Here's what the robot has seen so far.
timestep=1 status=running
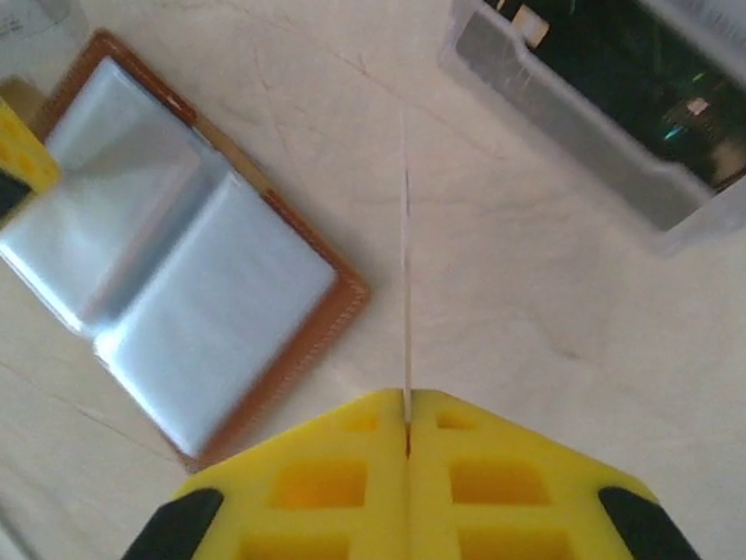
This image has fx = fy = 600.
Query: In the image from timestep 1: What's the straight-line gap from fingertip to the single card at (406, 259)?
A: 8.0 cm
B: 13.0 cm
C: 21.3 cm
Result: B
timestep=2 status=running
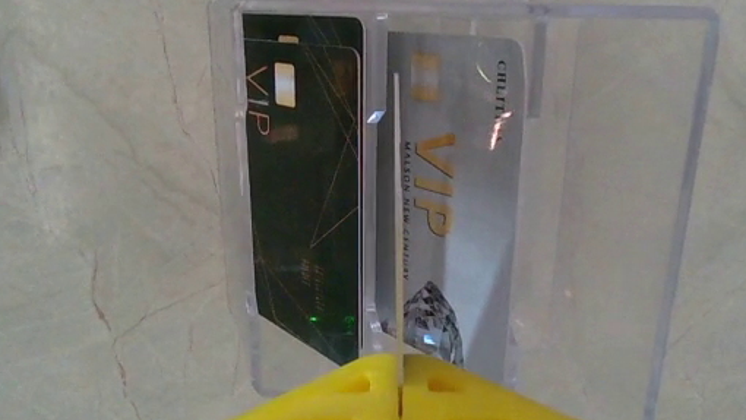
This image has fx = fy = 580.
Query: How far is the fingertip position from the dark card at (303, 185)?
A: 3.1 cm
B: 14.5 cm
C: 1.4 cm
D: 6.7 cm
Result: D
